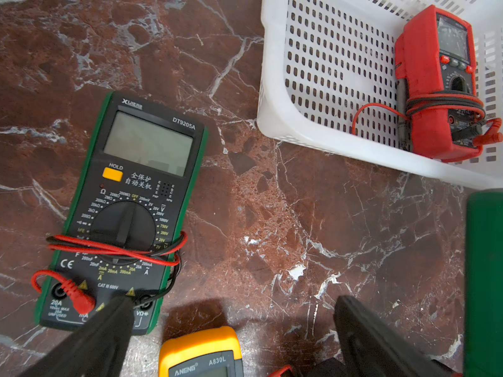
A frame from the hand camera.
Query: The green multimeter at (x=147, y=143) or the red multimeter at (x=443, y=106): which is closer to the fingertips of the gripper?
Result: The green multimeter
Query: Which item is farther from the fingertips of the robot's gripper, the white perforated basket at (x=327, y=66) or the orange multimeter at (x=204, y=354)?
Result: The white perforated basket
